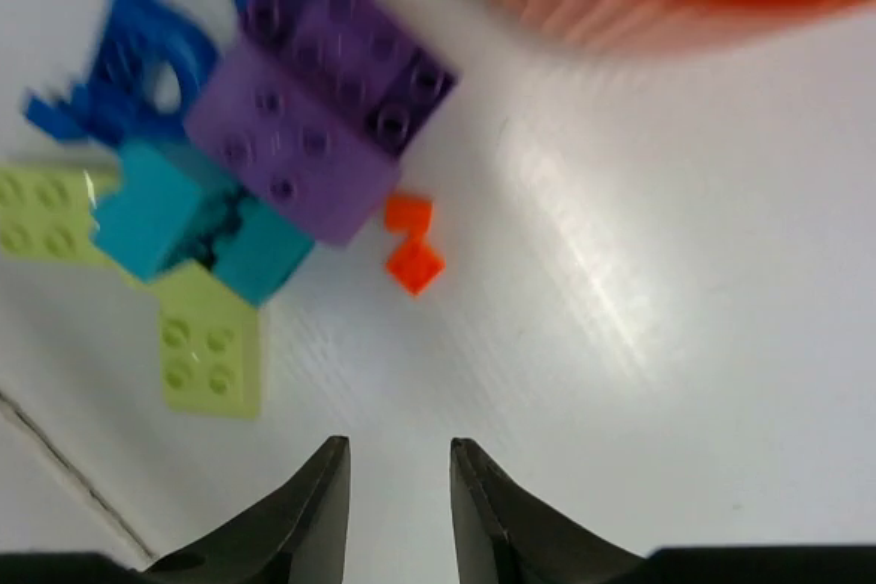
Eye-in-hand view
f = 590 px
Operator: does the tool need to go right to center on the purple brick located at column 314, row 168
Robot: no
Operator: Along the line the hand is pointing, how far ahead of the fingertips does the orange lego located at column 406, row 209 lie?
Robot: 3.5 inches
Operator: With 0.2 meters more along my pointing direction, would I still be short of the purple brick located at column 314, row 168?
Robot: no
